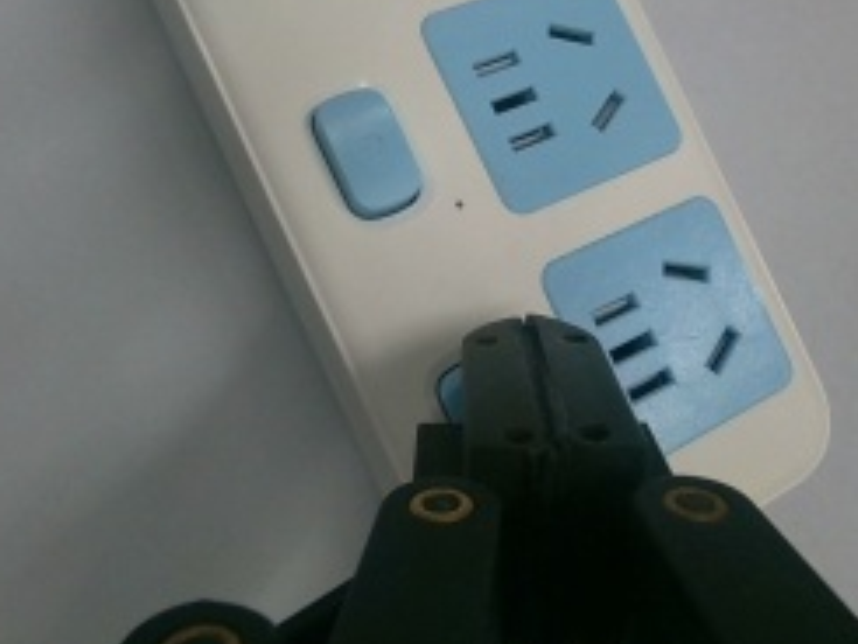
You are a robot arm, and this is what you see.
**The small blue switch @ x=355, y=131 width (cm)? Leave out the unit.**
1.2

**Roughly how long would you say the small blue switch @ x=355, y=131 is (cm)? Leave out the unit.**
1.9

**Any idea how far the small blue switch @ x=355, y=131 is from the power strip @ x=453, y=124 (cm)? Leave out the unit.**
1.5

